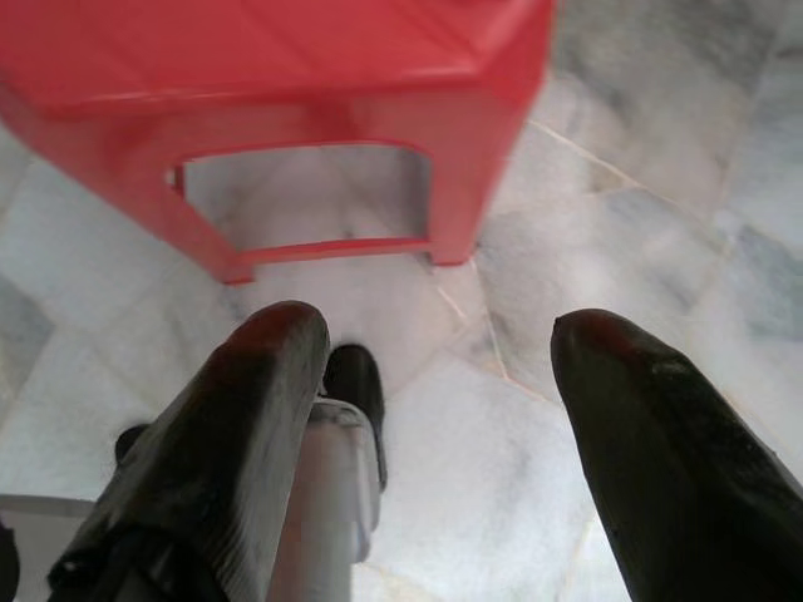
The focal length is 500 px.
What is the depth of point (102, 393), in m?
0.641
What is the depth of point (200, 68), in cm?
21.3
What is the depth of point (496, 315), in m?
0.648
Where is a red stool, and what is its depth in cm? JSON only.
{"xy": [123, 90], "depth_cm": 21.4}
